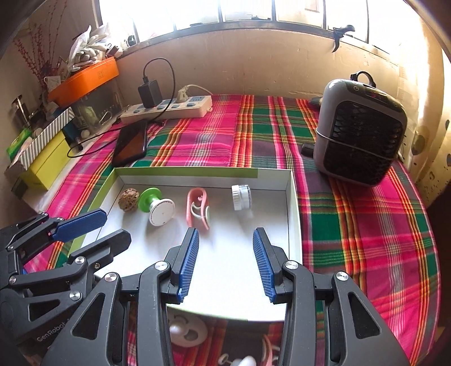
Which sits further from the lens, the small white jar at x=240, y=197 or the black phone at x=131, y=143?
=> the black phone
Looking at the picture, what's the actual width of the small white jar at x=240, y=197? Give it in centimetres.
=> ~1.9 cm
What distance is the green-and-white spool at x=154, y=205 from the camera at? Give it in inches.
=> ~6.5 in
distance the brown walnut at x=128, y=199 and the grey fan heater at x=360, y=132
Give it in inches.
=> ~11.1 in
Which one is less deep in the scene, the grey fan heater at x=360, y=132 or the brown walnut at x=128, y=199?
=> the grey fan heater
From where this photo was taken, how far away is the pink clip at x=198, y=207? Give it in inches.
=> ~7.3 in
